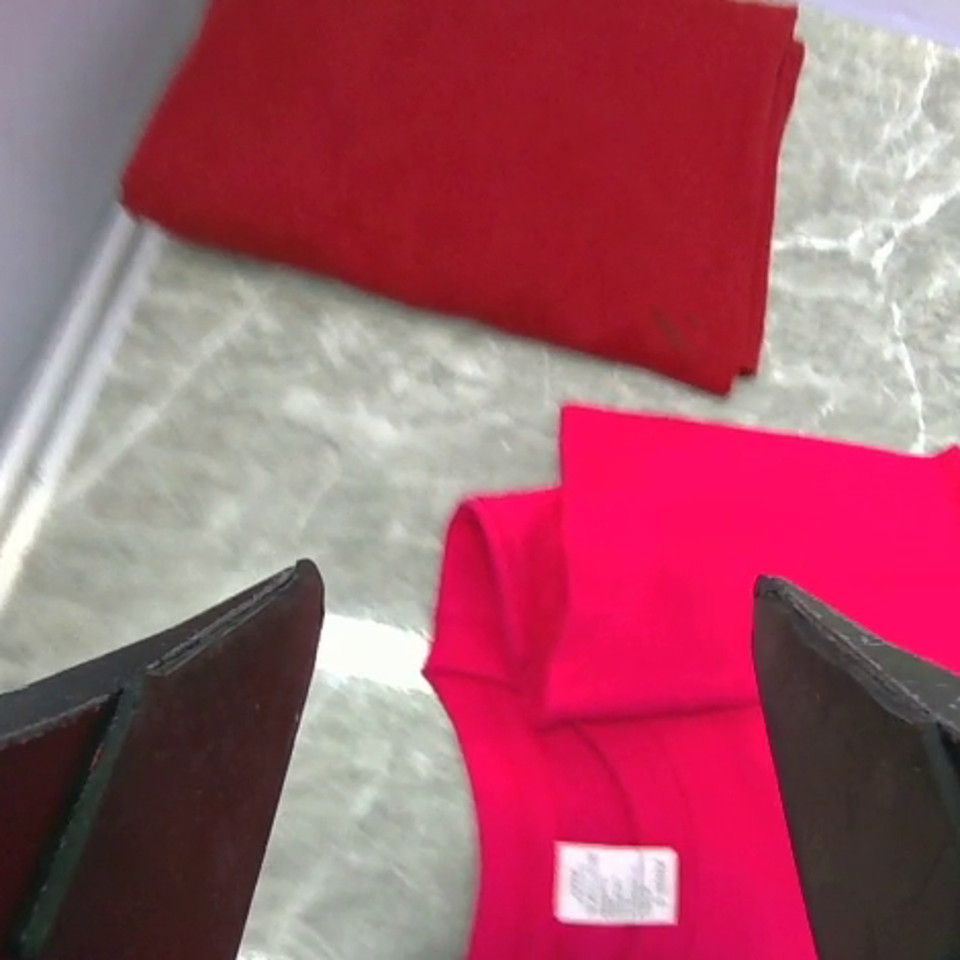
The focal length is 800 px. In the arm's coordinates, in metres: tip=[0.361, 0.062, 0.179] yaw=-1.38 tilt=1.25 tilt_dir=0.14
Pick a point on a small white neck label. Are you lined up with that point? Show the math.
Small white neck label: pixel (607, 883)
Going straight down, the gripper lands at: (489, 693)
Offset right in the picture ≈ 0.046 m
Offset up in the picture ≈ -0.065 m
Picture right, in the arm's axes = (cos(yaw), sin(yaw)) = (cos(-1.38), sin(-1.38)) = (0.190, -0.982)
Picture up, in the arm's axes = (-sin(yaw), cos(yaw)) = (0.982, 0.190)
Move = offset right × picture right + offset up × picture up = 0.046 × (0.190, -0.982) + (-0.065) × (0.982, 0.190) = (-0.055, -0.058) m
Target = tip + move = (0.361, 0.062) + (-0.055, -0.058) = (0.306, 0.004) m
Length of the move = √((-0.055)² + (-0.058)²) = 0.080 m
Lined up (within 0.02 m)? 0.080 ≥ 0.02, so no
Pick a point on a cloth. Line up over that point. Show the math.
Cloth: pixel (536, 168)
Going straight down, the gripper lands at: (489, 693)
Offset right in the picture ≈ 0.008 m
Offset up in the picture ≈ 0.220 m
Picture right, in the arm's axes = (cos(yaw), sin(yaw)) = (cos(-1.38), sin(-1.38)) = (0.190, -0.982)
Picture up, in the arm's axes = (-sin(yaw), cos(yaw)) = (0.982, 0.190)
Move = offset right × picture right + offset up × picture up = 0.008 × (0.190, -0.982) + 0.220 × (0.982, 0.190) = (0.218, 0.034) m
Target = tip + move = (0.361, 0.062) + (0.218, 0.034) = (0.579, 0.096) m
Length of the move = √(0.218² + 0.034²) = 0.221 m
Lined up before the move (within 0.02 m)? 0.221 ≥ 0.02, so no
